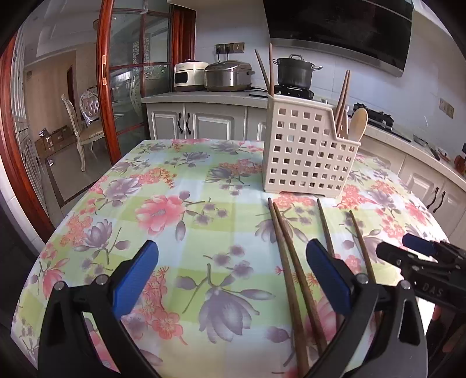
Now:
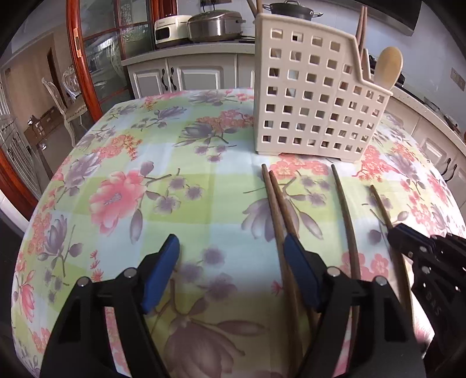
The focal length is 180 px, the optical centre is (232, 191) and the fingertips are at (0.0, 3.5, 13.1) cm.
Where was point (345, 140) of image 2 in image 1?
[326, 181]
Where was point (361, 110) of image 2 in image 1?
[337, 158]
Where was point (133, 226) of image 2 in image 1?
[178, 231]
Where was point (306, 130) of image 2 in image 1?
[298, 175]
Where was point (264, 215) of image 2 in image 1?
[270, 229]
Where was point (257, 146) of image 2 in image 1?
[265, 185]
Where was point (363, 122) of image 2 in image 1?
[339, 167]
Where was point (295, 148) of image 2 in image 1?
[291, 187]
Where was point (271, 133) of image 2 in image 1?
[274, 177]
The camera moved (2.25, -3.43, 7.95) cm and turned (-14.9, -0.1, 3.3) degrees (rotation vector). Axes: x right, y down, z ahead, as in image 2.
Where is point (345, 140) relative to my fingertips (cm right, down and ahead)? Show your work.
In image 1: (326, 181)
Lens distortion: too large to triangulate
Estimated depth ~ 16.8 cm
Right of the camera ~ 12.8 cm
Down from the camera ~ -5.8 cm
Offset = (right, down, depth) - fingertips = (12.8, -5.8, 16.8) - (0.0, 3.5, 13.1) = (12.8, -9.3, 3.7) cm
If I closed now, would that point be between the fingertips? no
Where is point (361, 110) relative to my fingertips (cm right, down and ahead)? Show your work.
In image 1: (337, 158)
Lens distortion: too large to triangulate
Estimated depth ~ 13.8 cm
Right of the camera ~ 13.6 cm
Down from the camera ~ -8.6 cm
Offset = (right, down, depth) - fingertips = (13.6, -8.6, 13.8) - (0.0, 3.5, 13.1) = (13.6, -12.1, 0.7) cm
If I closed now, would that point be between the fingertips? no
